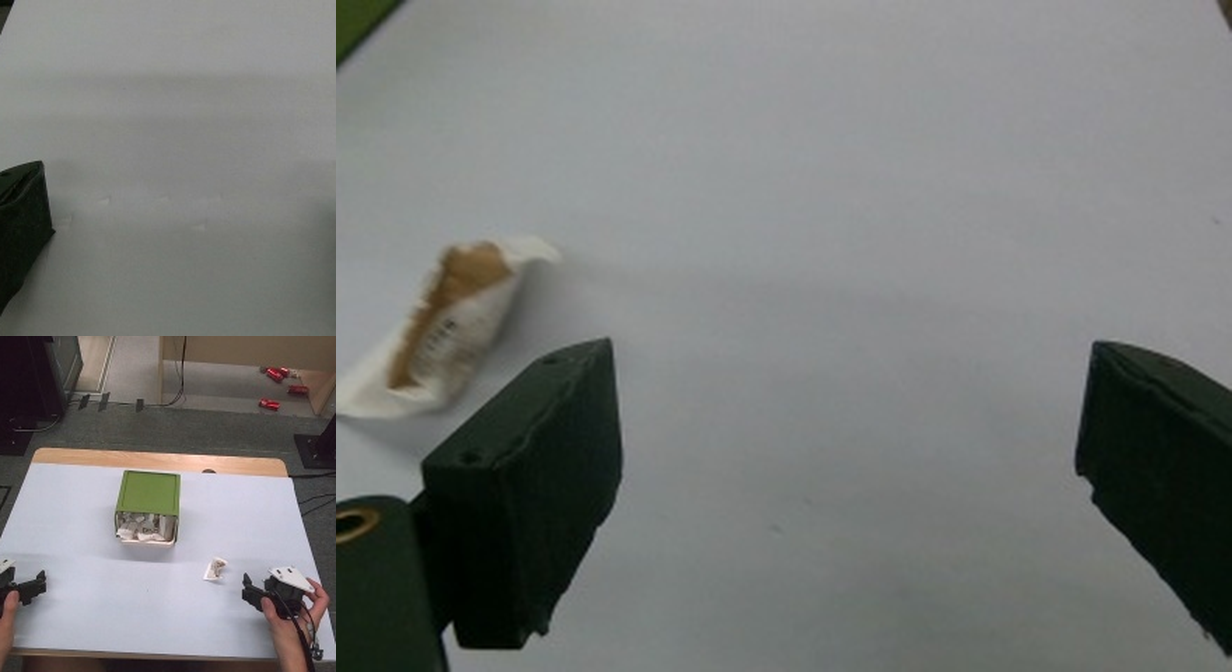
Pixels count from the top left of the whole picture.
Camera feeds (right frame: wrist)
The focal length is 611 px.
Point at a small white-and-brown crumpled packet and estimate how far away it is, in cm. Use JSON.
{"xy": [437, 328], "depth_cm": 13.7}
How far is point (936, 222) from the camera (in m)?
0.191
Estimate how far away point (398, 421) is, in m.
0.147
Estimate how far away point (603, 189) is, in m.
0.193
